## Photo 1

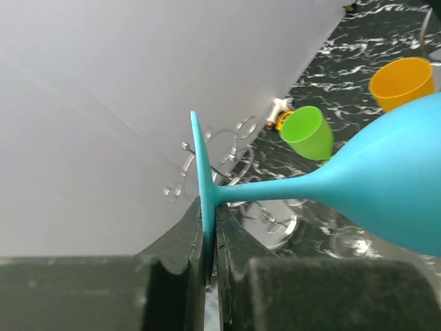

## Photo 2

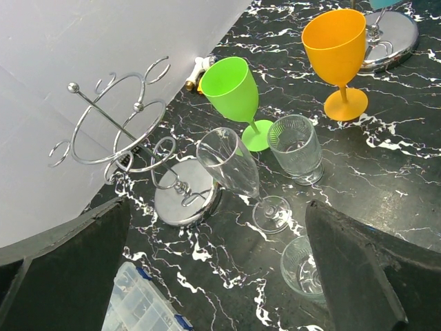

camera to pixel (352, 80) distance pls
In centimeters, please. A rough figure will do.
~56 cm
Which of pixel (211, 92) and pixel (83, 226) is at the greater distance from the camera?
Pixel (211, 92)
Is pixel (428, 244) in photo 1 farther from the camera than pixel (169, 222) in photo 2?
No
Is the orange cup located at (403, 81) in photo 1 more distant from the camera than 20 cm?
Yes
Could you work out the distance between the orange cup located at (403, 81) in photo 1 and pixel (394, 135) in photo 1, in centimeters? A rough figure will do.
~46 cm
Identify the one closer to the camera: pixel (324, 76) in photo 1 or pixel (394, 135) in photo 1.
Pixel (394, 135) in photo 1
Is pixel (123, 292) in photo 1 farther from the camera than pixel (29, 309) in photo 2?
No
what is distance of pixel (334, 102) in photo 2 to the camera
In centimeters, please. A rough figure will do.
~55 cm
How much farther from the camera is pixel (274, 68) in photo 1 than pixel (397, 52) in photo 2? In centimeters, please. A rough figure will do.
34 cm
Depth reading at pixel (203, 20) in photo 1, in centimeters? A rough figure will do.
~72 cm
